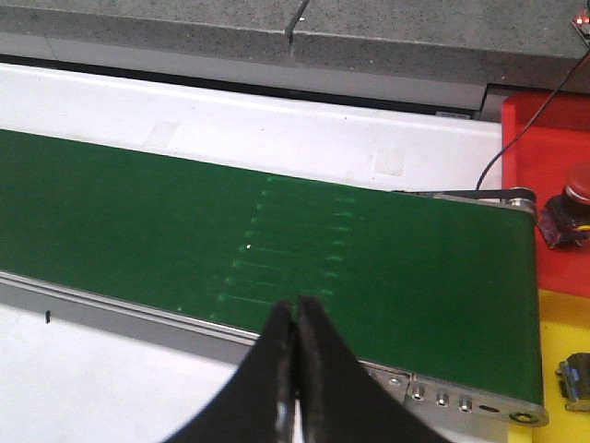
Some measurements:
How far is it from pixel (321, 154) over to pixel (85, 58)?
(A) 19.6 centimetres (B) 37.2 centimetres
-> B
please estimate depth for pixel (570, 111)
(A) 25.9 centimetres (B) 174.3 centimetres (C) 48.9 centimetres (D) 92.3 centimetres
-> C
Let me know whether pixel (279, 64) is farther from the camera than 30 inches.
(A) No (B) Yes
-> A
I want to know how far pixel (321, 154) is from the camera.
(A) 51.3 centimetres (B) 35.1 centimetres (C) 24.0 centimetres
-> A
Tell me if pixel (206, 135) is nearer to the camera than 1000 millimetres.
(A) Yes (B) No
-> A
